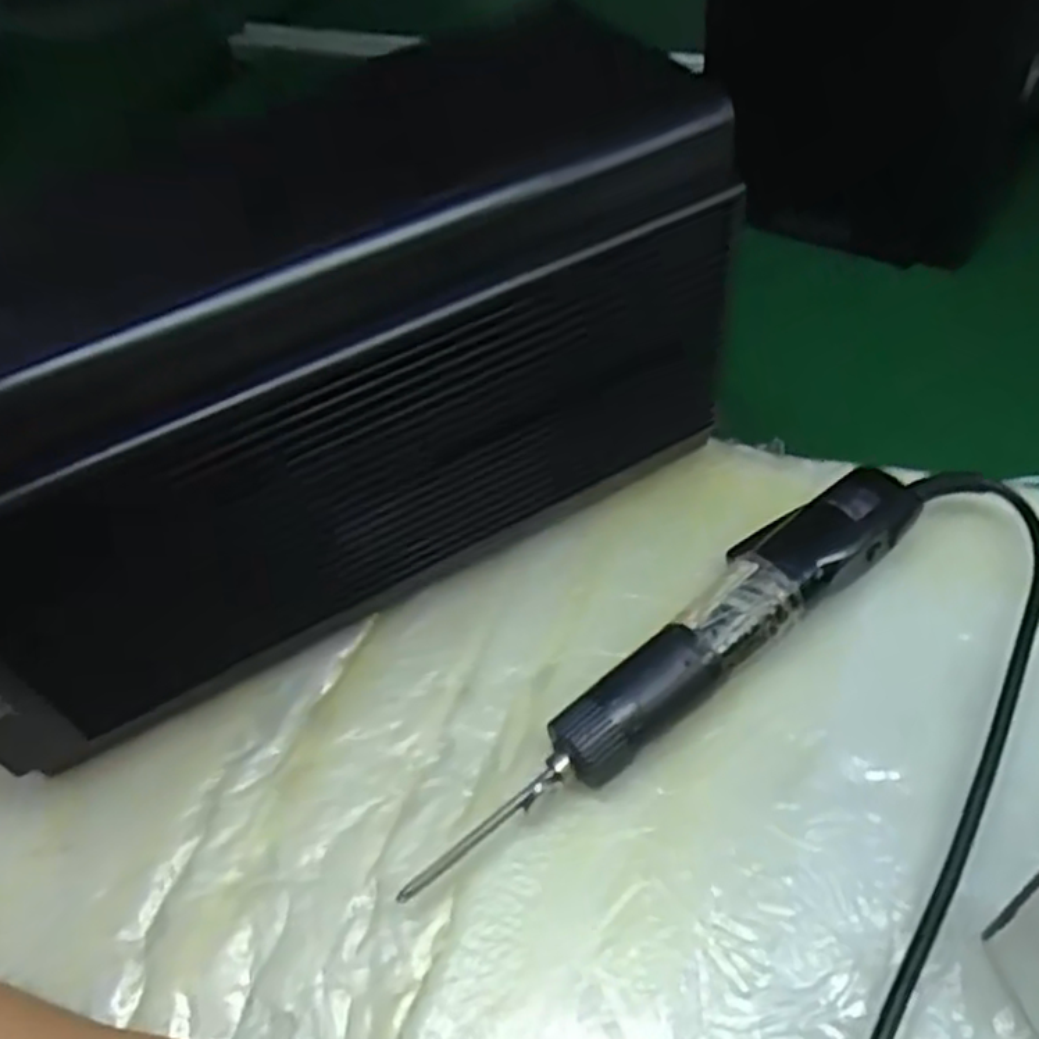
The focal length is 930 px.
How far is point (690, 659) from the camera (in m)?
0.37
